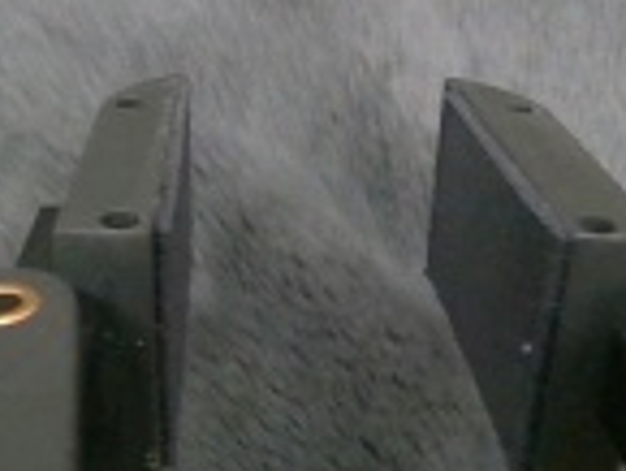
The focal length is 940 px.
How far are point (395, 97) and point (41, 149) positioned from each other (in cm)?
5.6

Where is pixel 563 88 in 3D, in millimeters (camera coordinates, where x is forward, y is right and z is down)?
(158, 41, -25)

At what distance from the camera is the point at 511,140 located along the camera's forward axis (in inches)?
3.53

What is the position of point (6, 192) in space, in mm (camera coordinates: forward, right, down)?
(136, -45, -6)

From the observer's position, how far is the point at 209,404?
124 millimetres

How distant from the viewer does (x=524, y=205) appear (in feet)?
0.263

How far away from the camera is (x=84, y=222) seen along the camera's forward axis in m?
0.074

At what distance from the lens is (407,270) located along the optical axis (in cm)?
13.3

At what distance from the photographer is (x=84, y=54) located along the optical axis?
15.3 centimetres

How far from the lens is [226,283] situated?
0.435 feet

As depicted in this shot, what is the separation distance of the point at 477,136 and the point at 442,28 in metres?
0.075

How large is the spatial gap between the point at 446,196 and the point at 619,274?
0.028 metres

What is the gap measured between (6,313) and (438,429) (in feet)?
0.205

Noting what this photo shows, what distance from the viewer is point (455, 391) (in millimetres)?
120

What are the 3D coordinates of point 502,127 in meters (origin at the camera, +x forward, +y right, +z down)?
(0.093, 0.018, -0.011)

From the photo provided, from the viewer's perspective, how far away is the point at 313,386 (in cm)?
13.3

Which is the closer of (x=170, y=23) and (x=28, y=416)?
(x=28, y=416)

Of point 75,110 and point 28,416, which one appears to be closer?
point 28,416

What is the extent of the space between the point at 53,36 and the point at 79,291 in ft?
0.301

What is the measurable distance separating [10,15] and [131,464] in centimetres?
10.0
